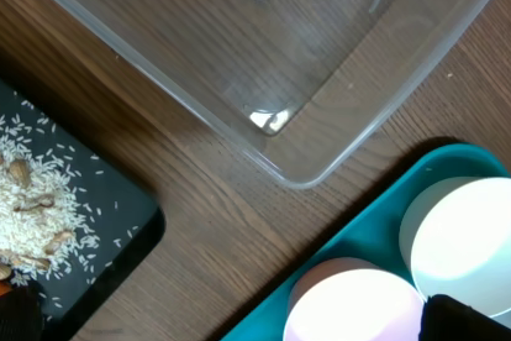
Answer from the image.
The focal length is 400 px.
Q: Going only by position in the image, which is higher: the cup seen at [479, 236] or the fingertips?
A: the cup seen at [479, 236]
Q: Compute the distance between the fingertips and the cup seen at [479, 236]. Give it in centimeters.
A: 33.1
